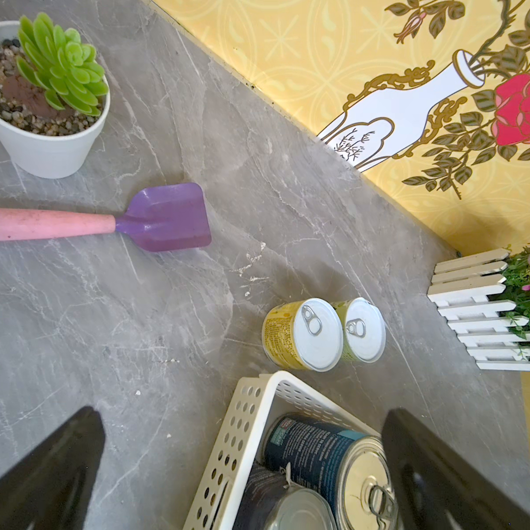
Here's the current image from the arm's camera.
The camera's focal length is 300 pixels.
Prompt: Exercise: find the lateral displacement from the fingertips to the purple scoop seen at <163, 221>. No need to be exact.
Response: left 0.08m

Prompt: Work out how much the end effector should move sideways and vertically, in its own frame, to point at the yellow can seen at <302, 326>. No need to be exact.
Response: right 0.07m, then down 0.12m

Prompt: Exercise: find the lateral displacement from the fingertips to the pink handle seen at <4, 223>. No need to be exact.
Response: left 0.19m

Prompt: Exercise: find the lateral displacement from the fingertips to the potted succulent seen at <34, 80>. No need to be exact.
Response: left 0.14m

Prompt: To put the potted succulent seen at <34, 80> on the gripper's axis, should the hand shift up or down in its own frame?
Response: up

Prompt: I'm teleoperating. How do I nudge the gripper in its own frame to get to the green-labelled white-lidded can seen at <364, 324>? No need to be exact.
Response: right 0.16m, then down 0.15m, then forward 0.24m

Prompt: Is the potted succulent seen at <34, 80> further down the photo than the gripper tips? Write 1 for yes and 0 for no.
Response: 0

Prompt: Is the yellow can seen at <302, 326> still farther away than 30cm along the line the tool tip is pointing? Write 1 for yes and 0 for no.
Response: 0

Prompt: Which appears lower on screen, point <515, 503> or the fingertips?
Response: point <515, 503>

